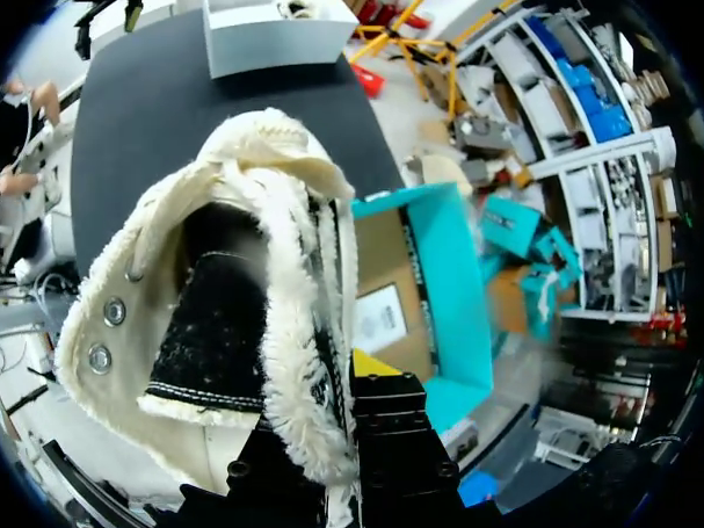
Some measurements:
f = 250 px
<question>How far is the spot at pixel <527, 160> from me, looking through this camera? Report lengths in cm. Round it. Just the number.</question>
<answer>156</answer>
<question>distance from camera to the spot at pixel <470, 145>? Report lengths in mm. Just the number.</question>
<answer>1276</answer>
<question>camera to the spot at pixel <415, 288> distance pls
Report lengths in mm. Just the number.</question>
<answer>488</answer>
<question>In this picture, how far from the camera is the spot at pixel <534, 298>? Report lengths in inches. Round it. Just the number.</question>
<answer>41</answer>
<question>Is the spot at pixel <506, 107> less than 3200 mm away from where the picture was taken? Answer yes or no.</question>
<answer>Yes.</answer>
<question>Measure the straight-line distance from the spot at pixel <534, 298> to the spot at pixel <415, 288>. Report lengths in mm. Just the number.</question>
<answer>1019</answer>
